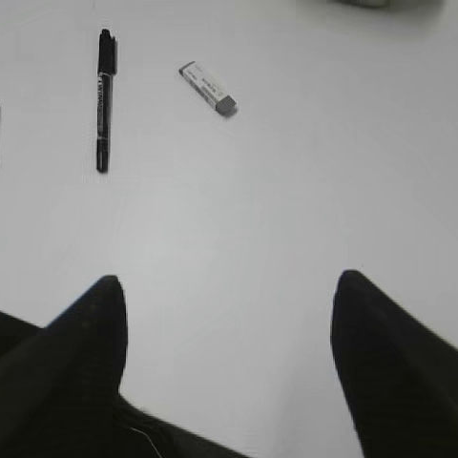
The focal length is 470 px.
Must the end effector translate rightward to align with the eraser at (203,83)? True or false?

False

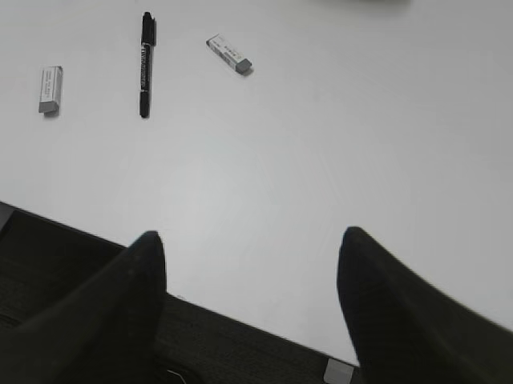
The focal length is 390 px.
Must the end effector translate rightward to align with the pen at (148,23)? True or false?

False

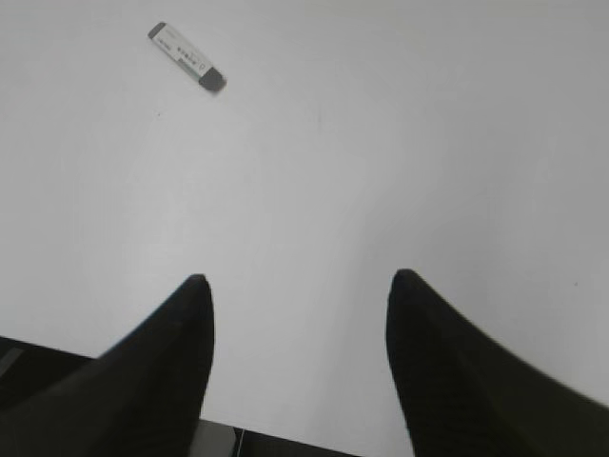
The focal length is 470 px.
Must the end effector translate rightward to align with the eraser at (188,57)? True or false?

False

